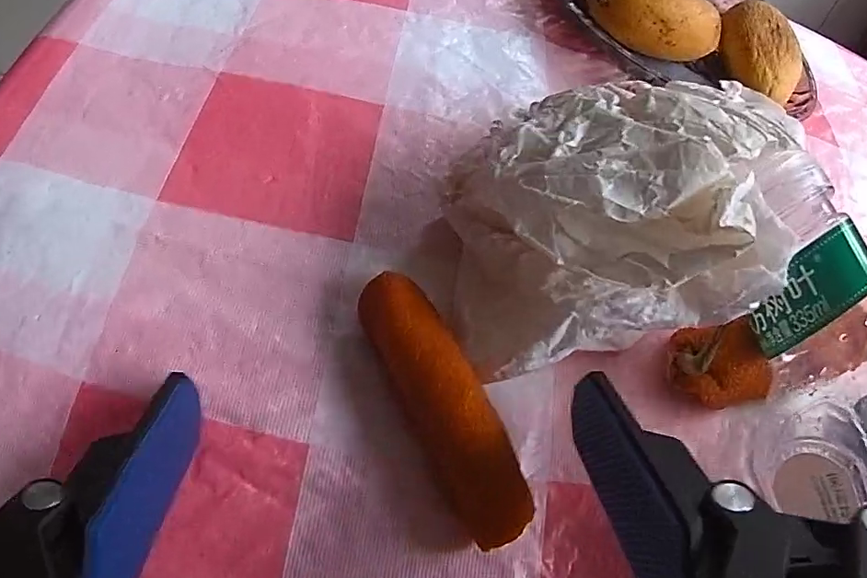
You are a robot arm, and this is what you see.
Tell which is farther away: the long orange vegetable or the pink-and-white checked tablecloth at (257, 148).
Answer:
pink-and-white checked tablecloth
Could you work out the distance between the pink-and-white checked tablecloth and the long orange vegetable at (441, 405)? Give it in centimeters. Just the number.
Answer:
9.1
how wide would u say the long orange vegetable is
Give it in centimeters. Just the number.
Answer:
1.7
